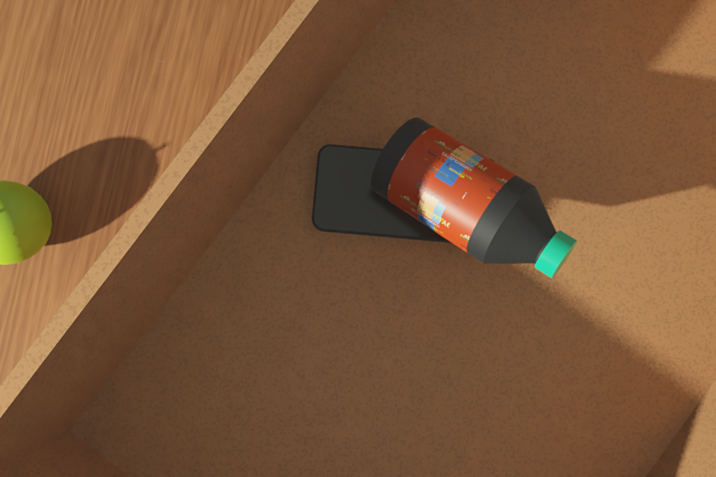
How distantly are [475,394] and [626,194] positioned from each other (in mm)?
198

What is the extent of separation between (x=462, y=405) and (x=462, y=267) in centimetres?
10.7

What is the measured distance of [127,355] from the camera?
514 millimetres

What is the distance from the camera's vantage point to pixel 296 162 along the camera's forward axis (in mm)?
521

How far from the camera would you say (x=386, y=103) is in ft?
1.715

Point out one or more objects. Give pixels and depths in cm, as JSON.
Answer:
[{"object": "bottle", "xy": [468, 199], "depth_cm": 43.0}]

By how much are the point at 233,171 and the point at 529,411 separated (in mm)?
291

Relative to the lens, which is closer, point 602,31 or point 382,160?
point 382,160

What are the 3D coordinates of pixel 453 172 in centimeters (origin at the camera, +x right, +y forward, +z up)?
(6.3, 43.6, 4.4)

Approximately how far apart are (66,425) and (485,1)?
461mm

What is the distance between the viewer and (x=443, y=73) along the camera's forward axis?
52.4 centimetres

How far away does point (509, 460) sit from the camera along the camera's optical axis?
51.0 centimetres

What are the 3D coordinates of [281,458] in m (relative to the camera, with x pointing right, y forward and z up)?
(-0.059, 0.510, -0.171)

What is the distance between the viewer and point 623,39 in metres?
0.525

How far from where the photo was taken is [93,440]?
1.677ft

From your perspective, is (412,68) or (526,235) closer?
(526,235)

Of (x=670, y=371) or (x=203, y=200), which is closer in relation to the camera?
(x=203, y=200)

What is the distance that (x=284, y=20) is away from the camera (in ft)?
1.169
